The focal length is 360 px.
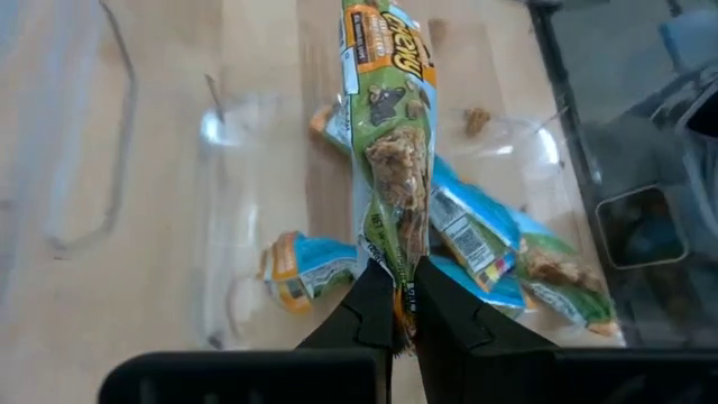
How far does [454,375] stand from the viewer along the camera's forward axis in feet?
0.209

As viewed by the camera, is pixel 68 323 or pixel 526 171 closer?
pixel 68 323

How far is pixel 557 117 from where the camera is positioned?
25.9cm

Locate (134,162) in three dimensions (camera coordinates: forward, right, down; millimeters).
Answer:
(187, -119, -23)

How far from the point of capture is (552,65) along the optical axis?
0.274 metres

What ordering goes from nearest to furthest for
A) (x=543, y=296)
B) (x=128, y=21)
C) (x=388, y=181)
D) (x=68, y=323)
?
1. (x=388, y=181)
2. (x=68, y=323)
3. (x=543, y=296)
4. (x=128, y=21)

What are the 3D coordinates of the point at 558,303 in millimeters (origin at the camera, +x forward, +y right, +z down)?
(187, 102, 51)

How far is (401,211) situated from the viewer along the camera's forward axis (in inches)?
3.80

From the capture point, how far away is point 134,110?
0.643 feet

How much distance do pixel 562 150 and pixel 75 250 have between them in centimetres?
29.1

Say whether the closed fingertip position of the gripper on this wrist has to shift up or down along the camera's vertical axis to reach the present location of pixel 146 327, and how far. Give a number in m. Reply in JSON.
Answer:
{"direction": "down", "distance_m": 0.037}

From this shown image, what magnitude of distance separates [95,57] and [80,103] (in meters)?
0.030

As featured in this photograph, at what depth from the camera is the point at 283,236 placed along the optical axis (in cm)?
18.3

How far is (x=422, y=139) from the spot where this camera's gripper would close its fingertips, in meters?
0.039

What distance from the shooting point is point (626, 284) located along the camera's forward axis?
0.715ft

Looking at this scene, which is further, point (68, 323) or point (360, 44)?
point (68, 323)

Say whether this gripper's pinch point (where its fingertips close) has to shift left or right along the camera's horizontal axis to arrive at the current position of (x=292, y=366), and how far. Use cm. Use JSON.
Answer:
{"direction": "left", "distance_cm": 1.7}

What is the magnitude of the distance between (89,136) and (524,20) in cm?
30.8

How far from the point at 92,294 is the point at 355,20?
0.165m

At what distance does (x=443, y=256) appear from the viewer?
0.173 meters

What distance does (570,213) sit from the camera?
23.5cm

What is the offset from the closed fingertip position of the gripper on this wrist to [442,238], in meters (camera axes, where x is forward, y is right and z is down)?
(0.061, 0.028, -0.004)

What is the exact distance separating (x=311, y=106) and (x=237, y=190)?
0.069m

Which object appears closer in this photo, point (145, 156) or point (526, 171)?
point (145, 156)

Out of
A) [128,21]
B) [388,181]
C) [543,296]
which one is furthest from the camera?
[128,21]

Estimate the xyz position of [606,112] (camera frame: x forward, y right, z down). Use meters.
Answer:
(0.265, 0.180, -0.068)

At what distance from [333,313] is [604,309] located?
180mm
